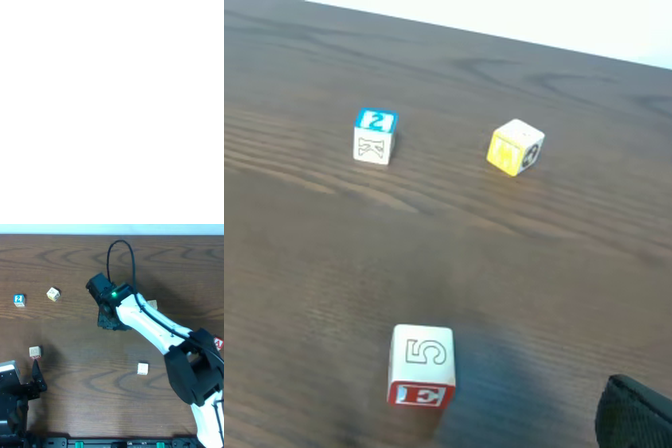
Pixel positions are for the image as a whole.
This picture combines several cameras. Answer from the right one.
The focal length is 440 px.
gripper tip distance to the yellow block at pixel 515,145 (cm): 28
